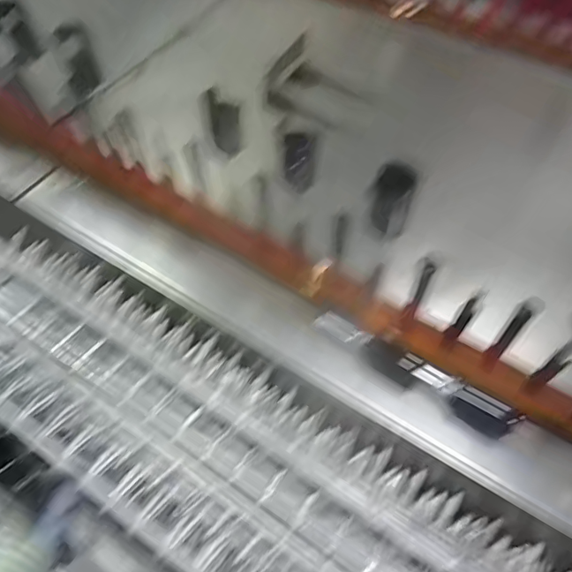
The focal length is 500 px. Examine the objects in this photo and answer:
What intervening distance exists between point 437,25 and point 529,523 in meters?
0.869

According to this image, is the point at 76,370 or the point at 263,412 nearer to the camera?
the point at 263,412

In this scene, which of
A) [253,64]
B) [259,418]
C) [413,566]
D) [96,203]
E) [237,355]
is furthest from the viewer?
[253,64]

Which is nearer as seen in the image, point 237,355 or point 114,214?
point 237,355

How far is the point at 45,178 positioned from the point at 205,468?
52.3 centimetres

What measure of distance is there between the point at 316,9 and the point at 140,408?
2.595ft

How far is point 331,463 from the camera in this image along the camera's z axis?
0.595m

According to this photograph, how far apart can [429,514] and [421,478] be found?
3.9 centimetres

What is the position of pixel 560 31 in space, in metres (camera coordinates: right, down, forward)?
(0.477, -0.443, 0.878)

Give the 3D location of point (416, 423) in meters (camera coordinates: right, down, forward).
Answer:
(0.165, 0.174, 0.641)

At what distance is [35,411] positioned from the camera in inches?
27.98

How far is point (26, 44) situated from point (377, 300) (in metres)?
0.581

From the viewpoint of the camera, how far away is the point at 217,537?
0.600 meters

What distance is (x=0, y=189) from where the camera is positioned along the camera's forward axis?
835 mm

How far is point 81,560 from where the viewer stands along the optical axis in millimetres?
619

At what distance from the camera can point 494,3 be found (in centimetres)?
91.4

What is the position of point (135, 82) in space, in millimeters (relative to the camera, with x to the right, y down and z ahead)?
(-294, -397, 986)

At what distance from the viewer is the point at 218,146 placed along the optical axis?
0.561 meters

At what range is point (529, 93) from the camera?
94.4cm

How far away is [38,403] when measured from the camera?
2.343 feet

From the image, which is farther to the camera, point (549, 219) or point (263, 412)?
point (549, 219)

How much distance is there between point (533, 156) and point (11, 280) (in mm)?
968

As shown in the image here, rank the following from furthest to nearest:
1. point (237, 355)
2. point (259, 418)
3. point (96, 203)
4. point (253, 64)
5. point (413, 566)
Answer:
point (253, 64), point (96, 203), point (237, 355), point (259, 418), point (413, 566)
